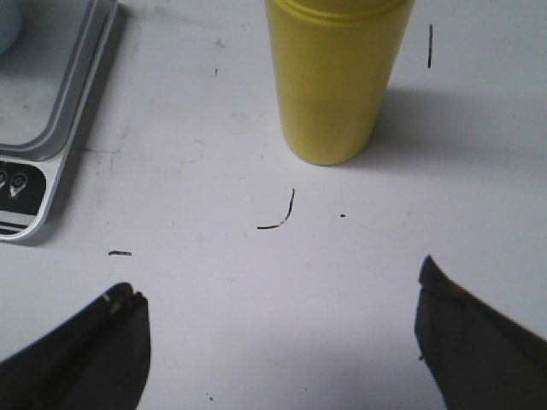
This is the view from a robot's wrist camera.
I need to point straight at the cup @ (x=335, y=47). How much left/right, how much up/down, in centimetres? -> right 2.1 / up 6.7
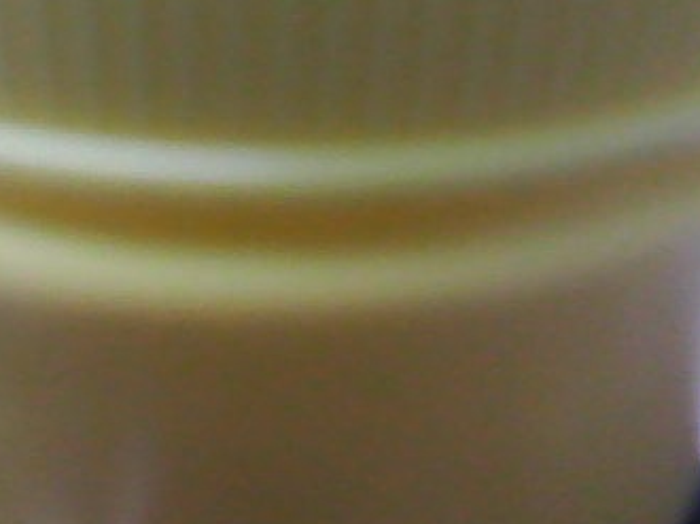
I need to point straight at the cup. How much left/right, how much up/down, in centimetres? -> right 0.3 / up 2.4
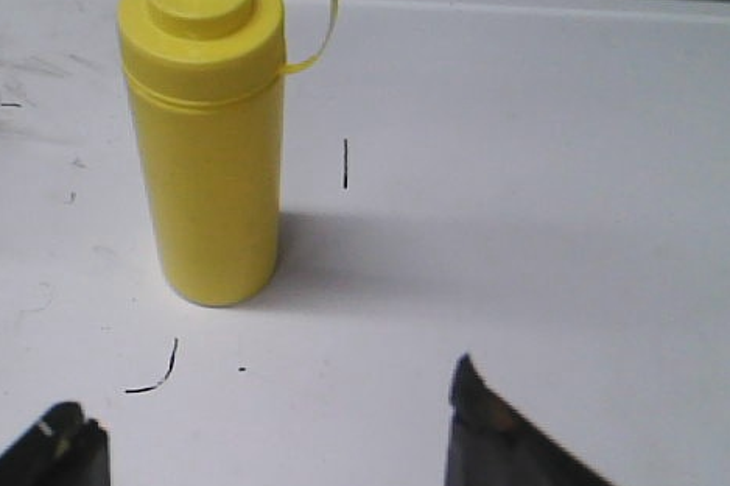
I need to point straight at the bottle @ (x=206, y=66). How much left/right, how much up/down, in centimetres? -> left 2.2 / up 3.5
